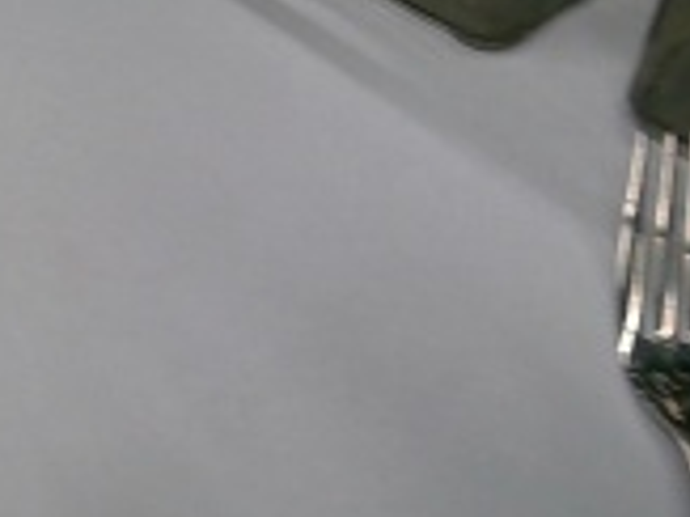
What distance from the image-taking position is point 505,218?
20.5 cm

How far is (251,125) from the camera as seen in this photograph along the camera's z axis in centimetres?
22.5

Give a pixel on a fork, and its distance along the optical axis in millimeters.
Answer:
[675,281], 191 millimeters

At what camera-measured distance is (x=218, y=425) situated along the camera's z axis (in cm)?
17.0

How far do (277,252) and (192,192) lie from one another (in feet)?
0.09

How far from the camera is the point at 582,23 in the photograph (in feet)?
0.81

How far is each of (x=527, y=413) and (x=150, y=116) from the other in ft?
0.38

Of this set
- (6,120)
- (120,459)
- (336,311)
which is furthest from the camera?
(6,120)

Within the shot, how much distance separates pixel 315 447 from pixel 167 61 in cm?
12.1

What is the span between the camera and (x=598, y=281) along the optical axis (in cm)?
19.3

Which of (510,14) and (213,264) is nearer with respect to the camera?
(213,264)

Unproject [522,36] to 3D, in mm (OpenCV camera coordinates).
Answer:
(44, -57, 244)

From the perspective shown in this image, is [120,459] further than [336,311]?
No

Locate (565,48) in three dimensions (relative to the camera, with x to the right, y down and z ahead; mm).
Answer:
(54, -52, 242)

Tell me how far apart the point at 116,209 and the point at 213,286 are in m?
0.03

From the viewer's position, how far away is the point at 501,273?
0.20 m

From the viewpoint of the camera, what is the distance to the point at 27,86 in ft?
0.77

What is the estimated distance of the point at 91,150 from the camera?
0.721ft
